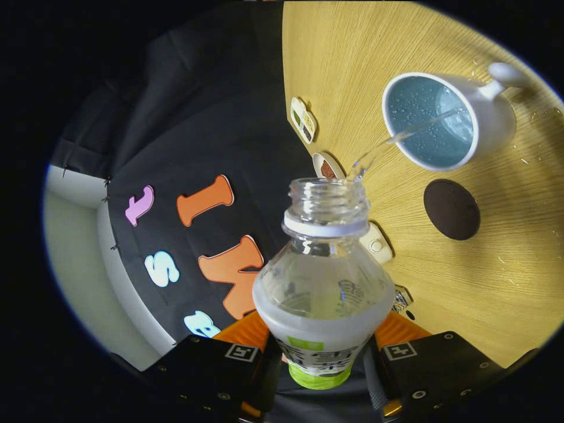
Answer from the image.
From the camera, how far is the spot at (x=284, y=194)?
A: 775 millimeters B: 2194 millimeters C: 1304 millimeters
A
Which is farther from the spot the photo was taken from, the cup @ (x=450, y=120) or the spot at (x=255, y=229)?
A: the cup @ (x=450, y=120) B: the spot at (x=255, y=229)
B
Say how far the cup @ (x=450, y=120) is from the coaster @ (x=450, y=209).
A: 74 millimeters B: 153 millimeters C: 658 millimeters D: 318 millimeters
B
